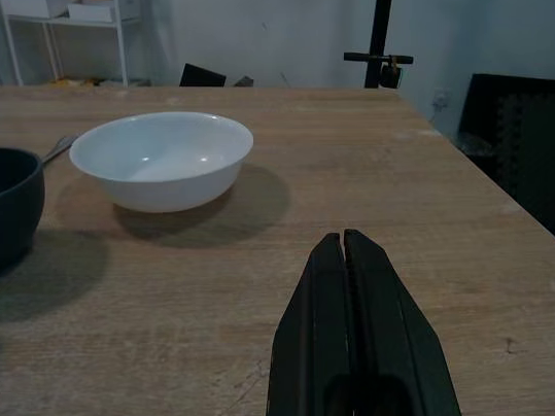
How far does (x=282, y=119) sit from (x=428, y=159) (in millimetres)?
194

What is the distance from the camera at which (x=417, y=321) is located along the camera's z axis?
75 mm

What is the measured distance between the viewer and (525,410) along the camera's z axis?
20.2 centimetres

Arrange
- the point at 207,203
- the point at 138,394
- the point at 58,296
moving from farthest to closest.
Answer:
the point at 207,203 → the point at 58,296 → the point at 138,394

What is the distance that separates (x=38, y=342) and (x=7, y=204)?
0.082 meters

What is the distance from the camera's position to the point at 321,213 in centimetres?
35.4

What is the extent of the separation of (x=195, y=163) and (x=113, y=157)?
72mm

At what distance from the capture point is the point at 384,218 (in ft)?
1.143

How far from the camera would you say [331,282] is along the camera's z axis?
0.271 feet

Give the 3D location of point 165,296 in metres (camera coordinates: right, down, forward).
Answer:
(-0.070, 0.055, 0.270)

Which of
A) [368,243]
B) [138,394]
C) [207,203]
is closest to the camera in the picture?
[368,243]

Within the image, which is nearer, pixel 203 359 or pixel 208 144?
pixel 203 359

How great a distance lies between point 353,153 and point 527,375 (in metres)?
0.286

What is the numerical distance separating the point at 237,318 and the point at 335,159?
0.794 ft

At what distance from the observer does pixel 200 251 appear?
12.18 inches

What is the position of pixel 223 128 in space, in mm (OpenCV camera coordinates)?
(-50, -76, 401)

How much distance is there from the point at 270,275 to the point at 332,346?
219 mm

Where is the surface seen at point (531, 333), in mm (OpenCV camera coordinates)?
(147, 73, 242)

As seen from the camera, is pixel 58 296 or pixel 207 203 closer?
pixel 58 296

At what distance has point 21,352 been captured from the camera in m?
0.233

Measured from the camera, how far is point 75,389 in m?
0.214

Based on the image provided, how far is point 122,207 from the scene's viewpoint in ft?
1.174

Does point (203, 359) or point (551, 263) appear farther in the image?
point (551, 263)
